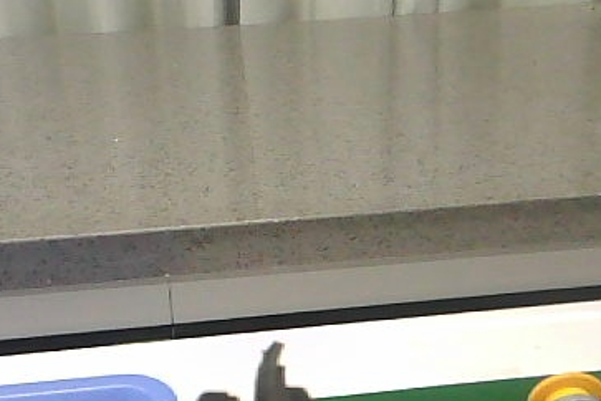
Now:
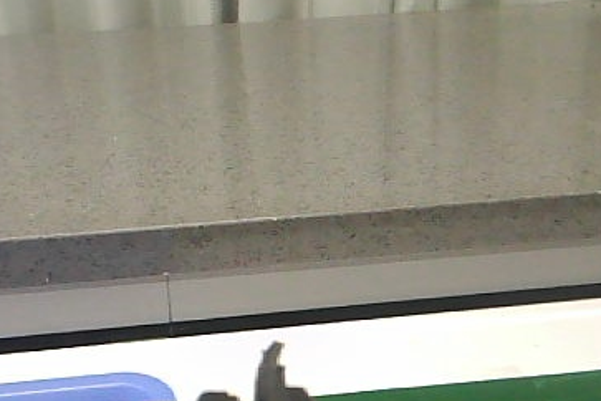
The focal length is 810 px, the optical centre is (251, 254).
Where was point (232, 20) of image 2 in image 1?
[233, 23]
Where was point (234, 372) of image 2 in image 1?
[236, 373]
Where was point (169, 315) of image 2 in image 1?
[172, 317]
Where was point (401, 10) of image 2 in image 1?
[402, 12]
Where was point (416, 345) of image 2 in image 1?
[417, 347]
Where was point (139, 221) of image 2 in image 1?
[141, 222]
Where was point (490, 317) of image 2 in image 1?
[492, 319]
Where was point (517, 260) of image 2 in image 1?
[518, 262]
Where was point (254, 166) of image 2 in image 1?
[255, 168]
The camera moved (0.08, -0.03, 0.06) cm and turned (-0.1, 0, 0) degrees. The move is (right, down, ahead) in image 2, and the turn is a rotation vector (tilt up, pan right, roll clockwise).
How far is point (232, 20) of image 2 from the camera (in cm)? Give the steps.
Same point in image 1: (233, 23)
Lens distortion: small
With the camera's turn undone = (233, 23) rotated by (0.1, 0, 0) degrees = (233, 21)
Disparity in x = 233 − 232 = 1 px, too small to triangulate
Depth by eye ≈ 116.9 cm
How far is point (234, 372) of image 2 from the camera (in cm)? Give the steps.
Same point in image 1: (236, 373)
Lens distortion: small
With the camera's turn undone = (236, 373) rotated by (0.1, 0, 0) degrees = (236, 372)
Disparity in x = 236 − 234 = 2 px, too small to triangulate
Depth by eye ≈ 57.9 cm
